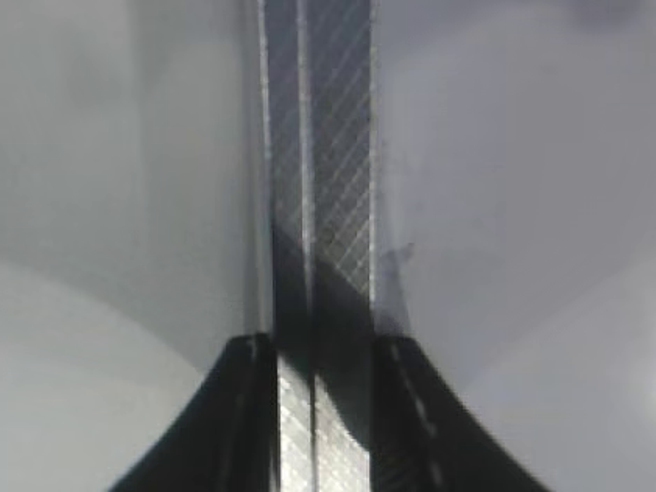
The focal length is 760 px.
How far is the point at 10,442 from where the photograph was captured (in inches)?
5.15

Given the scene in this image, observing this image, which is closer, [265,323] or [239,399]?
[239,399]

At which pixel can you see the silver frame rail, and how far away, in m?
(323, 156), 0.116 m

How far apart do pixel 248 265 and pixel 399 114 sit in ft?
0.117

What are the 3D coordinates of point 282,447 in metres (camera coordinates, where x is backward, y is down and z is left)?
(-0.134, 0.034, 0.008)

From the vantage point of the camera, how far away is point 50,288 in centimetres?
12.3

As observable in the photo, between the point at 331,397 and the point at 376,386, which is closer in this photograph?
the point at 376,386

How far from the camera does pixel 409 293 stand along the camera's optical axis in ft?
0.435

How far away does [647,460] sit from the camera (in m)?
0.156

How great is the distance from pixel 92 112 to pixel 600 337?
97 millimetres

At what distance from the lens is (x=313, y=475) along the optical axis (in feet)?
0.448

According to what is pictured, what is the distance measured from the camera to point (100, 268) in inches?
4.88

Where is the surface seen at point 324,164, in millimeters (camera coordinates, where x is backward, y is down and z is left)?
(-117, -13, 0)

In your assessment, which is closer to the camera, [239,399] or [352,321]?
[239,399]

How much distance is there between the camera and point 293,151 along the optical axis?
11.6 cm

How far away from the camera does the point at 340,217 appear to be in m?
0.120

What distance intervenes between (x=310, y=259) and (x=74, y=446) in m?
0.053

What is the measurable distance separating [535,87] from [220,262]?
0.059m
